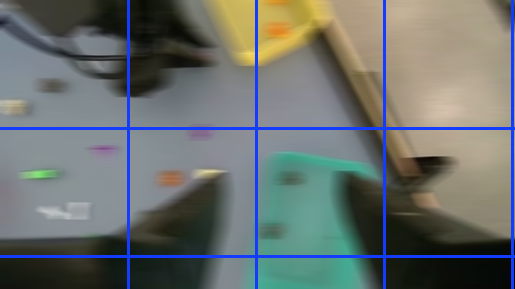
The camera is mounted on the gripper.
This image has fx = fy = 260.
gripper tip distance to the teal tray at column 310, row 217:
11.2 in
